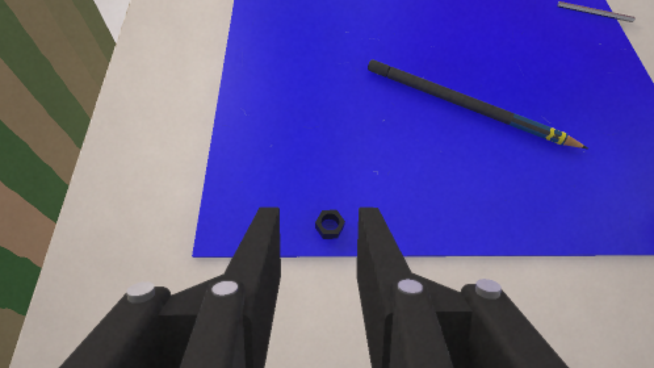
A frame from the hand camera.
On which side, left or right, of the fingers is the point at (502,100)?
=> right
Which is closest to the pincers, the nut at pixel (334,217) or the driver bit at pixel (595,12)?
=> nut
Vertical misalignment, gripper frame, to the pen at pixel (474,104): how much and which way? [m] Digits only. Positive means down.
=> -0.028
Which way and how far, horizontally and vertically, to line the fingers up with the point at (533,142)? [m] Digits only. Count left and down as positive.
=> (-0.129, -0.006)
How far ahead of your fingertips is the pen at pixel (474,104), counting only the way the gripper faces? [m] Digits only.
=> 0.126
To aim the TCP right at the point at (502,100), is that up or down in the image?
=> up
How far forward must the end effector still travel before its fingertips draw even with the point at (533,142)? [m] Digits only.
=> 0.115
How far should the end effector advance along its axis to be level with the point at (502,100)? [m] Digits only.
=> 0.139
